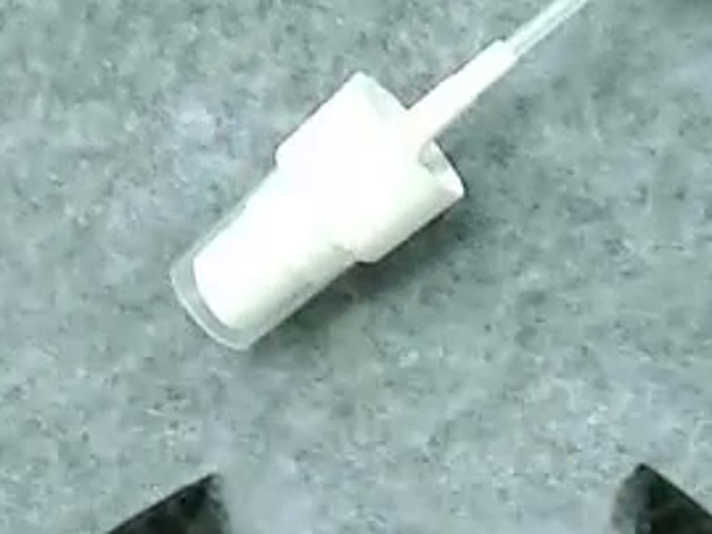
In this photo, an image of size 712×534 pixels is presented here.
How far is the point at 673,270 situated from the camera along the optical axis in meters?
0.183

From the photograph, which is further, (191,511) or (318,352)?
(318,352)

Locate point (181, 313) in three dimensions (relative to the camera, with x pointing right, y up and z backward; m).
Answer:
(-0.028, -0.007, -0.192)

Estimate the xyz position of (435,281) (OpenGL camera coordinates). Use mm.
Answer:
(12, -2, -187)

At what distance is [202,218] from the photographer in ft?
0.621

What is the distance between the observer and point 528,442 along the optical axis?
191 mm

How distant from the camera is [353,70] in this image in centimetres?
18.2

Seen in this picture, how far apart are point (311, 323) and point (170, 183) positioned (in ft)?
0.103

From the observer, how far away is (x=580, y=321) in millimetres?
186

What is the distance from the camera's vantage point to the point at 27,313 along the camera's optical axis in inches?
7.64

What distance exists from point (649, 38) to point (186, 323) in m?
0.082

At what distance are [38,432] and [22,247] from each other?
0.105 feet

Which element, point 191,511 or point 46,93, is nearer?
point 191,511

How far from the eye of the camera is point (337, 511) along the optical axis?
0.197 m

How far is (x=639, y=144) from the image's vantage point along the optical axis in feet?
0.593

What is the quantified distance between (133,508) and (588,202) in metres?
0.090

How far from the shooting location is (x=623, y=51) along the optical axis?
17.8 centimetres

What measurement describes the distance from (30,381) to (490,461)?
0.254 feet

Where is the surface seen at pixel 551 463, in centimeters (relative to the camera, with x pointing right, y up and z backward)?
(3.1, -3.1, -19.1)

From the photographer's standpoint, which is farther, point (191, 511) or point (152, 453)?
point (152, 453)

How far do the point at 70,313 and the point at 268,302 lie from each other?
3.8 centimetres
